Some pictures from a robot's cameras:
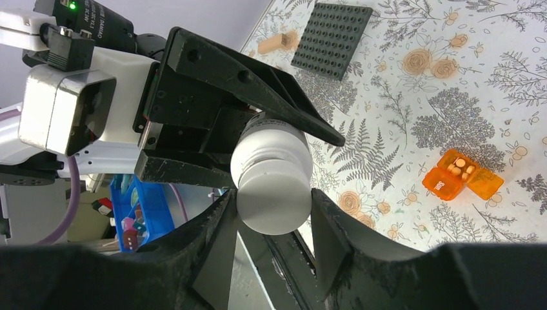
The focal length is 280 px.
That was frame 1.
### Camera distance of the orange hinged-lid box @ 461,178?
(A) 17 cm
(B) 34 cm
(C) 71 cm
(B)

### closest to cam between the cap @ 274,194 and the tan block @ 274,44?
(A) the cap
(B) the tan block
(A)

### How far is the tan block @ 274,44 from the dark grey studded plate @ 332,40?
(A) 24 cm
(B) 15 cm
(B)

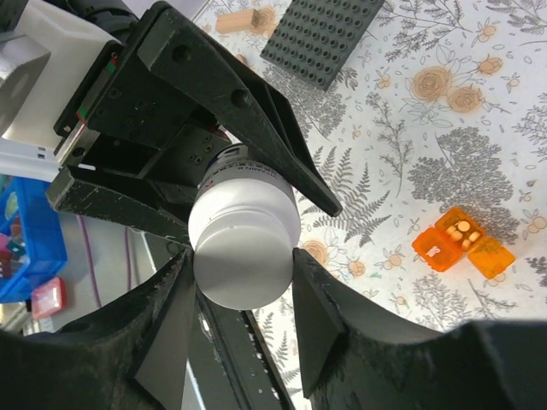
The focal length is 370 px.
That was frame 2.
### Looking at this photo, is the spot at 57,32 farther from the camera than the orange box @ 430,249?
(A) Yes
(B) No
(B)

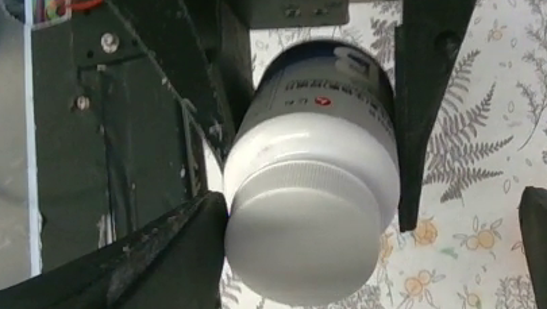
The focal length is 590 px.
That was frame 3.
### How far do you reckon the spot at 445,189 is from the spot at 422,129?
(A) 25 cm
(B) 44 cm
(A)

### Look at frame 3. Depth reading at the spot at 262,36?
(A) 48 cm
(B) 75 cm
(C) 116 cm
(A)

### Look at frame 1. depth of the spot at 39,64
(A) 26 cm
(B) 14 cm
(B)

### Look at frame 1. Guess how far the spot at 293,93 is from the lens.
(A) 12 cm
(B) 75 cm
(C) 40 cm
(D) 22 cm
(D)

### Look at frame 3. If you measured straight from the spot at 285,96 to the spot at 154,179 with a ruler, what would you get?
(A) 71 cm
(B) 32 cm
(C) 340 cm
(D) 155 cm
(B)

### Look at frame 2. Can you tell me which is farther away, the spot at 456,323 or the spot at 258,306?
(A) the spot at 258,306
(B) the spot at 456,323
(B)

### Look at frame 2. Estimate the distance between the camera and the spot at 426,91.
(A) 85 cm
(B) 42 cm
(B)

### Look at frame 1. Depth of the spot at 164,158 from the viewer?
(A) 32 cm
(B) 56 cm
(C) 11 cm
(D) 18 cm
(D)

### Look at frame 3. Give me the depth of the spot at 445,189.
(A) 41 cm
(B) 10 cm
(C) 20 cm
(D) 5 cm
(A)

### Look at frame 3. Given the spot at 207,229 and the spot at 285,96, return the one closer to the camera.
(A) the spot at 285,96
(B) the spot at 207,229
(B)

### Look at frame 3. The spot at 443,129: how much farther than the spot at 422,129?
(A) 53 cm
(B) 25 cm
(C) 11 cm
(B)

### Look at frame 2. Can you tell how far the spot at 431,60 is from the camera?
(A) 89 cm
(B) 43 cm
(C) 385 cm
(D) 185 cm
(B)

